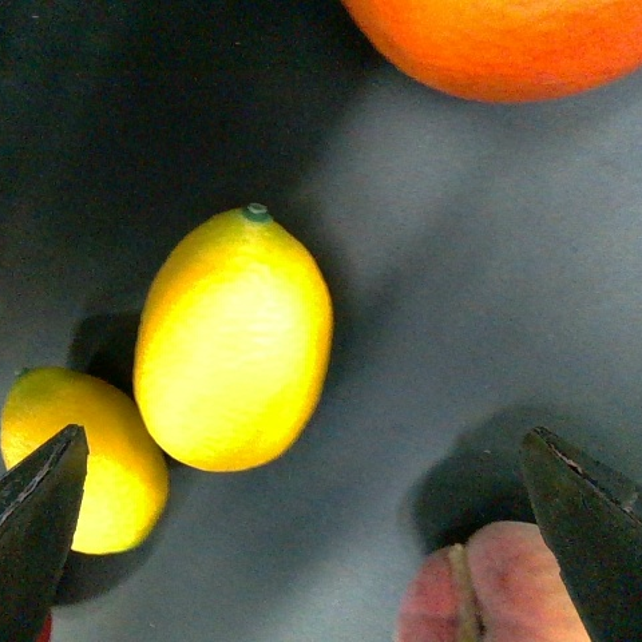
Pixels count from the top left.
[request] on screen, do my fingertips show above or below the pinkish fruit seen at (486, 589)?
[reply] Above.
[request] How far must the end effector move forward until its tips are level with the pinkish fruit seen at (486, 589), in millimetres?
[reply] 27 millimetres.
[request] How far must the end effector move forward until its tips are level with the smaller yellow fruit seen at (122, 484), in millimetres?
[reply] 64 millimetres.
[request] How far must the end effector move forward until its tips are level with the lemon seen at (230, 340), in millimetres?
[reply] 51 millimetres.
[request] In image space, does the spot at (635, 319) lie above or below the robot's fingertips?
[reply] Above.
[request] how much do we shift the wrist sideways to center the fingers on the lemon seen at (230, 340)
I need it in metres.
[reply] Left 0.015 metres.
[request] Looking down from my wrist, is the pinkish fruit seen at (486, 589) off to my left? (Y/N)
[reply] N.
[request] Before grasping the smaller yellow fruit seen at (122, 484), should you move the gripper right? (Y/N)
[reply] N.
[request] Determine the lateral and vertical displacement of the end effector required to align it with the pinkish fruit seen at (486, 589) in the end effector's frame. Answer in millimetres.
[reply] Right 64 millimetres, then down 84 millimetres.
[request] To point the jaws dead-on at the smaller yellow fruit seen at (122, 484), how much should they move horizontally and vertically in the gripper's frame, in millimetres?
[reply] Left 58 millimetres, then down 78 millimetres.
